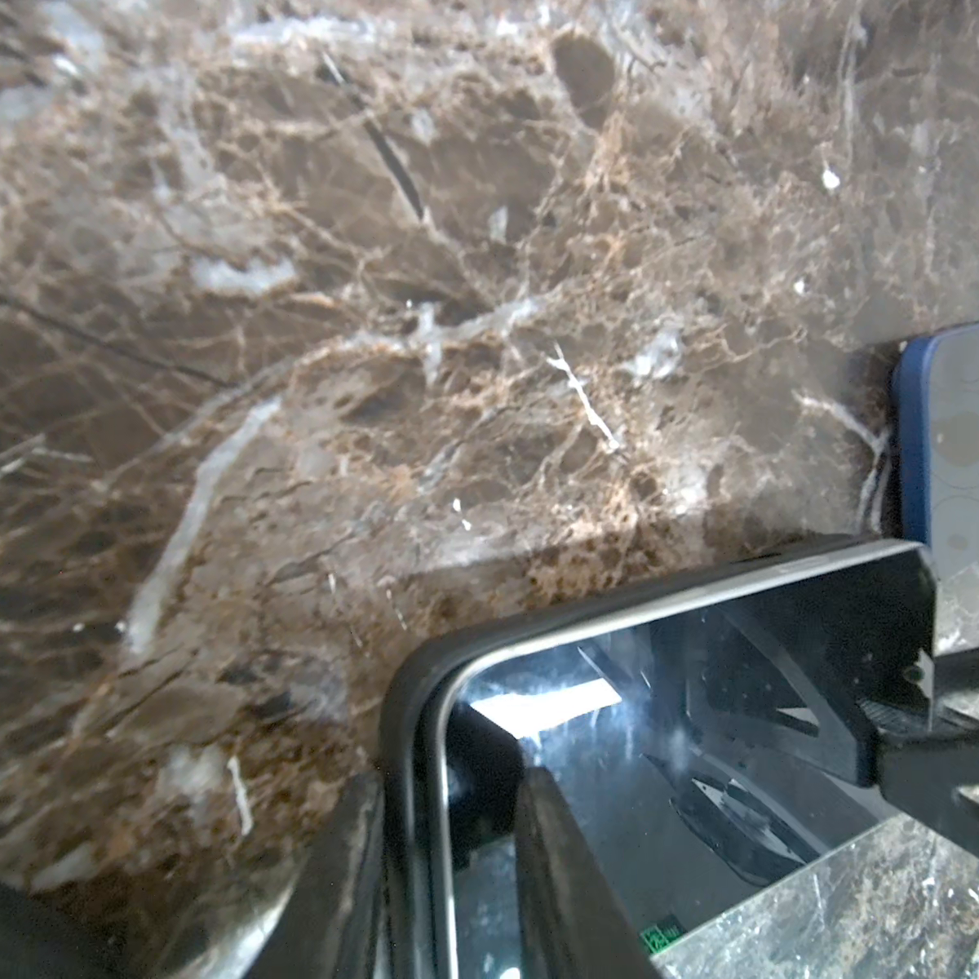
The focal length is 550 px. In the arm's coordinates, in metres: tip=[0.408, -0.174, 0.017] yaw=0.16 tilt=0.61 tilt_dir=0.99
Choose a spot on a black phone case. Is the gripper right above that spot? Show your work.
Black phone case: pixel (399, 703)
Where the gripper would land: (442, 807)
Error right in the picture ≈ -0.007 m
Error up in the picture ≈ 0.017 m
Picture right, in the arm's axes = (cos(yaw), sin(yaw)) = (cos(0.16), sin(0.16)) = (0.987, 0.159)
Picture up, in the arm's axes = (-sin(yaw), cos(yaw)) = (-0.159, 0.987)
Move = error right × picture right + error up × picture up = -0.007 × (0.987, 0.159) + 0.017 × (-0.159, 0.987) = (-0.010, 0.016) m
Goal = tip + move = (0.408, -0.174) + (-0.010, 0.016) = (0.398, -0.158) m
Distance to move = √((-0.010)² + 0.016²) = 0.019 m
Lined up (within 0.02 m)? 0.019 < 0.02, so yes
